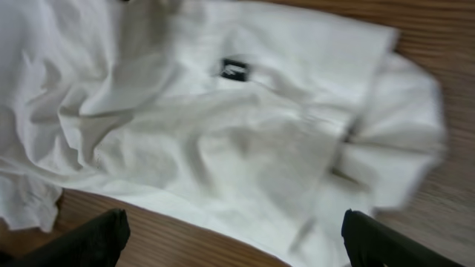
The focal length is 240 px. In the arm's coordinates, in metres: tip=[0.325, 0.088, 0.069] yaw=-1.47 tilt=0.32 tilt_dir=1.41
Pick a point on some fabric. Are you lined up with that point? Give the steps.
Fabric: at (249, 156)
Spot straight below the gripper: (271, 145)
Error right in the picture ≈ -0.014 m
Error up in the picture ≈ -0.011 m
Picture right, in the arm's axes = (cos(yaw), sin(yaw)) = (cos(-1.47), sin(-1.47)) = (0.101, -0.995)
Picture up, in the arm's axes = (-sin(yaw), cos(yaw)) = (0.995, 0.101)
Move = error right · picture right + error up · picture up = -0.014 · (0.101, -0.995) + (-0.011) · (0.995, 0.101) = (-0.012, 0.013) m
New position = tip + move = (0.325, 0.088) + (-0.012, 0.013) = (0.313, 0.101) m
Length of the move = √((-0.012)² + 0.013²) = 0.018 m
Lined up (within 0.02 m)? 0.018 < 0.02, so yes
